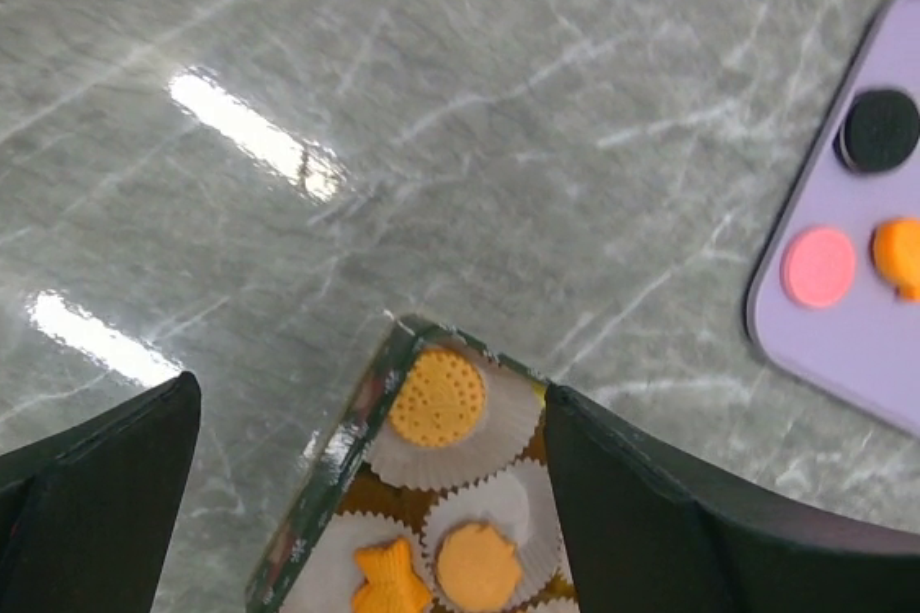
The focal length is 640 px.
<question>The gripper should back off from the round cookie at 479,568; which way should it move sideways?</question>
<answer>Left.</answer>
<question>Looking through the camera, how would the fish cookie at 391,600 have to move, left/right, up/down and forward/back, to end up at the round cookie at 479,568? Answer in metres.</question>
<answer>Right by 0.043 m, up by 0.011 m, forward by 0.012 m.</answer>
